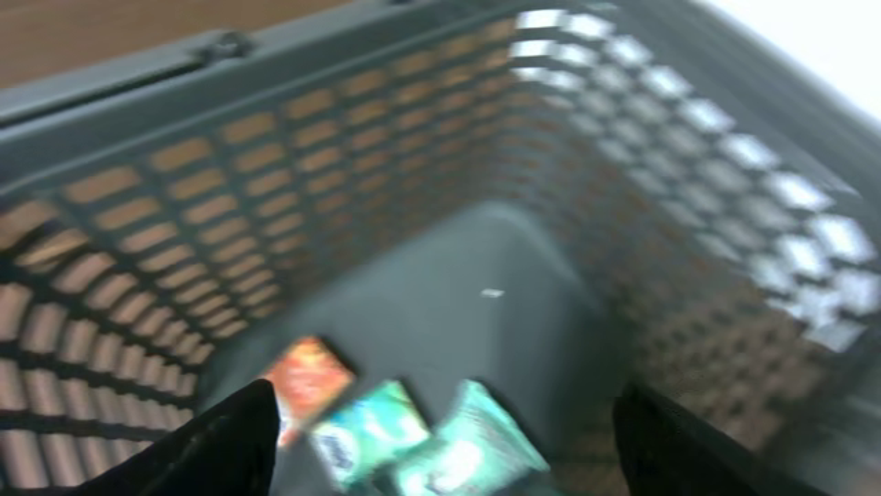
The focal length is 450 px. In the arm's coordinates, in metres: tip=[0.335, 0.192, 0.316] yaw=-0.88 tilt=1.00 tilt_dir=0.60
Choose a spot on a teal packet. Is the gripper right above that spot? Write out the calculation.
Teal packet: pixel (375, 429)
Where the gripper would land: (385, 480)
Offset right in the picture ≈ -0.010 m
Offset up in the picture ≈ 0.035 m
Picture right, in the arm's axes = (cos(yaw), sin(yaw)) = (cos(-0.88), sin(-0.88)) = (0.637, -0.771)
Picture up, in the arm's axes = (-sin(yaw), cos(yaw)) = (0.771, 0.637)
Move = offset right × picture right + offset up × picture up = -0.010 × (0.637, -0.771) + 0.035 × (0.771, 0.637) = (0.021, 0.030) m
New position = tip + move = (0.335, 0.192) + (0.021, 0.030) = (0.356, 0.222) m
Distance to move = √(0.021² + 0.030²) = 0.037 m
Lined up (within 0.02 m)? 0.037 ≥ 0.02, so no
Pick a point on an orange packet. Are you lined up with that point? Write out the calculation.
Orange packet: pixel (310, 378)
Where the gripper would land: (385, 480)
Offset right in the picture ≈ -0.063 m
Offset up in the picture ≈ 0.069 m
Picture right, in the arm's axes = (cos(yaw), sin(yaw)) = (cos(-0.88), sin(-0.88)) = (0.637, -0.771)
Picture up, in the arm's axes = (-sin(yaw), cos(yaw)) = (0.771, 0.637)
Move = offset right × picture right + offset up × picture up = -0.063 × (0.637, -0.771) + 0.069 × (0.771, 0.637) = (0.013, 0.093) m
New position = tip + move = (0.335, 0.192) + (0.013, 0.093) = (0.348, 0.285) m
Distance to move = √(0.013² + 0.093²) = 0.094 m
Lined up (within 0.02 m)? 0.094 ≥ 0.02, so no
